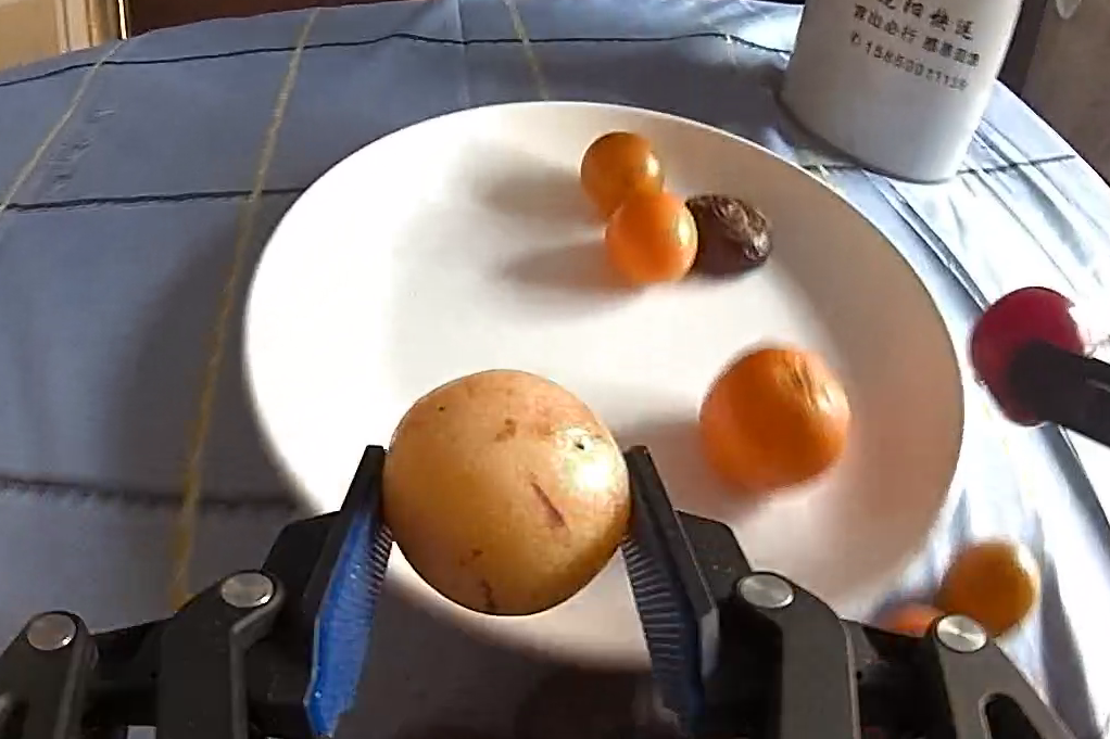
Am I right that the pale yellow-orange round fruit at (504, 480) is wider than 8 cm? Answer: No.
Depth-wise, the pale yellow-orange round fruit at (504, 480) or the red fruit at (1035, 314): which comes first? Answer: pale yellow-orange round fruit
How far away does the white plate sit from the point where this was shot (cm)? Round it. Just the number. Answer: 27
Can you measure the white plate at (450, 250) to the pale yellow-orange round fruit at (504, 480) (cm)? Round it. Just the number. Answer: 18
